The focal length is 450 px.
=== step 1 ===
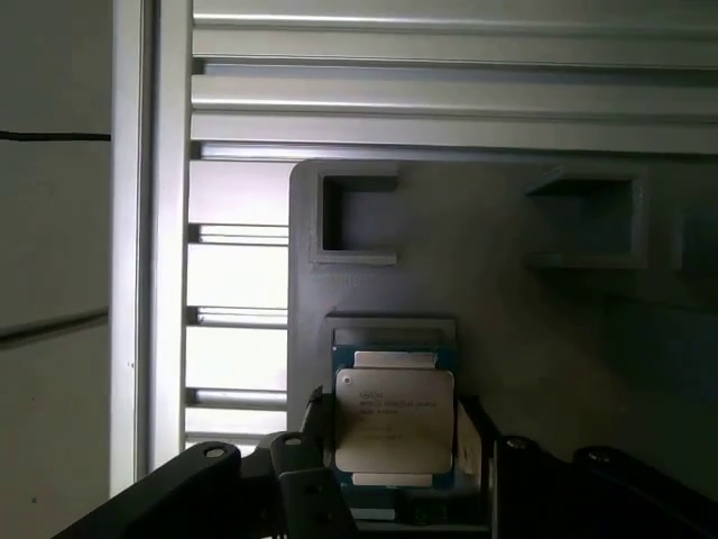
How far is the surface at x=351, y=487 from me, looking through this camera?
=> 15.9 centimetres
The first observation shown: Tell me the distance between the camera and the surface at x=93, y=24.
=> 103.4 centimetres
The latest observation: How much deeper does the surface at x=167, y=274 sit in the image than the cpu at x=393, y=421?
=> 5.6 centimetres
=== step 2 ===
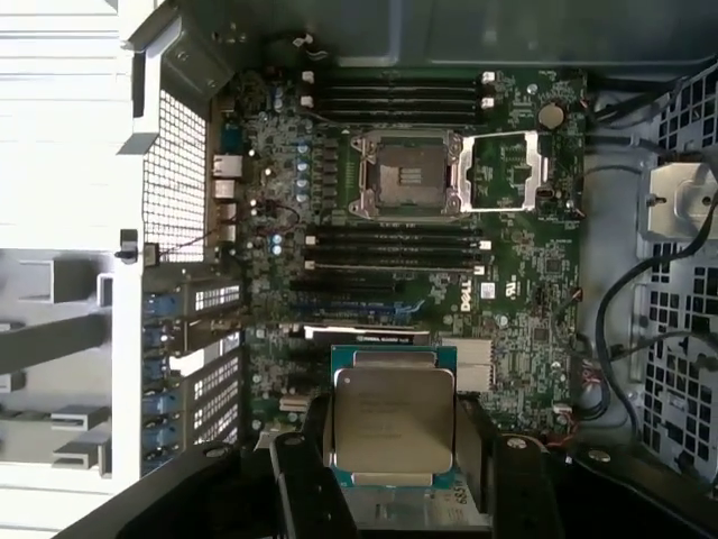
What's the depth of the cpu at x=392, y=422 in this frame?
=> 15.9 centimetres
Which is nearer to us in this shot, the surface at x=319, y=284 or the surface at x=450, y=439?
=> the surface at x=450, y=439
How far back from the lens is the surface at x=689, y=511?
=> 8.3 centimetres
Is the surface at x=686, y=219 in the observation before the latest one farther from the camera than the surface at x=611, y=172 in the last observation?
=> nope
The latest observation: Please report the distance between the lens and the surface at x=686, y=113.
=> 33.7 centimetres
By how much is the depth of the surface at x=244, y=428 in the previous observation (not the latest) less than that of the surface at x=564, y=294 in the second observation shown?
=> 16.1 centimetres
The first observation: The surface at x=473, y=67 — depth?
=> 20.7 centimetres
